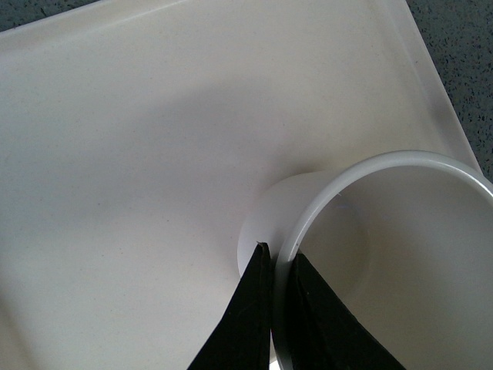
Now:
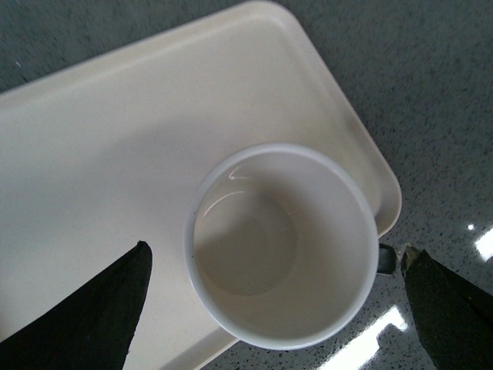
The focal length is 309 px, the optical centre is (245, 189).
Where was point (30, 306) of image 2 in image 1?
[45, 295]
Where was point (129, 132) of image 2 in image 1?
[170, 91]
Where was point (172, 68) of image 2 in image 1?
[227, 15]
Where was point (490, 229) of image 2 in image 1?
out of view
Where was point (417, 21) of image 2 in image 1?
out of view
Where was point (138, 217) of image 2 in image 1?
[176, 199]
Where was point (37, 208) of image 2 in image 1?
[55, 178]
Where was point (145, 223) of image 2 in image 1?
[184, 206]
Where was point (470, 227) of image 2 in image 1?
out of view
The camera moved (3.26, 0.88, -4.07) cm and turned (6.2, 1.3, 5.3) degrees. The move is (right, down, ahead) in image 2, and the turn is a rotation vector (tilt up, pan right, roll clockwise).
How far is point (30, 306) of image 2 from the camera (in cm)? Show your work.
In image 1: (45, 295)
Lens distortion: small
Without the rotation = (45, 295) rotated by (-6.2, -1.3, -5.3) degrees = (38, 356)
Parallax in y = 356 - 306 = 50 px
Pixels from centre = 356 - 189 = 167 px
Depth = (focal length × move down - pixels from centre × move ahead) / parallax = (309 × 0.88 - 167 × (-4.07)) / 50 = (271.92 - (-679.69)) / 50 = 951.61 / 50 = 19.0 cm
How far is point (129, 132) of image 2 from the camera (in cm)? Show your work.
In image 1: (170, 91)
Lens distortion: small
Without the rotation = (170, 91) rotated by (-6.2, -1.3, -5.3) degrees = (158, 134)
Parallax in x = 158 - 129 = 29 px
Pixels from centre = 158 - 245 = -87 px
Depth = (focal length × move right - pixels from centre × move ahead) / parallax = (309 × 3.26 - (-87) × (-4.07)) / 29 = (1007.34 - 354.09) / 29 = 653.25 / 29 = 22.5 cm
